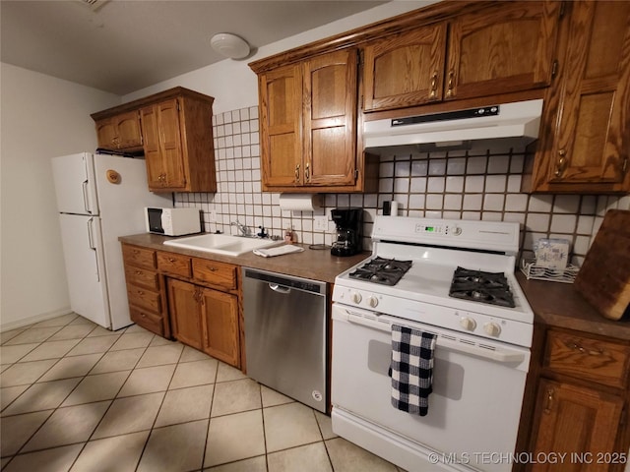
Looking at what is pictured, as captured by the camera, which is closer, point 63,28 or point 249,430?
point 249,430

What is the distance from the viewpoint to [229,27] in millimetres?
1911

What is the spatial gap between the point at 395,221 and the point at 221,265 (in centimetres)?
120

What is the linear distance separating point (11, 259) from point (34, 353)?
41.1 inches

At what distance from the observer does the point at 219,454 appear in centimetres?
137

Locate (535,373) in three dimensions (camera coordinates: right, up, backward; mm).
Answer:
(852, -530, -1016)

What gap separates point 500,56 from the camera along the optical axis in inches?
46.7

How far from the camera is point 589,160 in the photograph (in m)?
1.11

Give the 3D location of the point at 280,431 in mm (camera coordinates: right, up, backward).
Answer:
(-200, -1119, -1508)

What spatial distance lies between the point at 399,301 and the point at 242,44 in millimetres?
2204

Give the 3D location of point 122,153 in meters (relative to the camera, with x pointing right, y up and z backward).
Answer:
(-2.09, 0.89, -2.87)

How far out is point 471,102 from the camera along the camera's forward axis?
1.26 m

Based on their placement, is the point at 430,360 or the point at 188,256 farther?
the point at 188,256

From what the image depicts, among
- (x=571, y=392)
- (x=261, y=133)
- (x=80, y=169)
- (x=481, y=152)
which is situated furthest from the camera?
(x=80, y=169)

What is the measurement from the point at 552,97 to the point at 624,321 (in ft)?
3.02

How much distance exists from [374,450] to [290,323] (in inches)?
29.9

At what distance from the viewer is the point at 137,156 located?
3010mm

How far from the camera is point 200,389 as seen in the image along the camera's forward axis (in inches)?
71.6

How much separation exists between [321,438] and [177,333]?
4.96 feet

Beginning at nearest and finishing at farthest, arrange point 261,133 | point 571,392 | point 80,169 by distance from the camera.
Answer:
1. point 571,392
2. point 261,133
3. point 80,169

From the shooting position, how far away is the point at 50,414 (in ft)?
5.33

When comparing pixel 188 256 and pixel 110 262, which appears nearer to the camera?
pixel 188 256

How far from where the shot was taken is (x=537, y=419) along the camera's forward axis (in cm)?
104
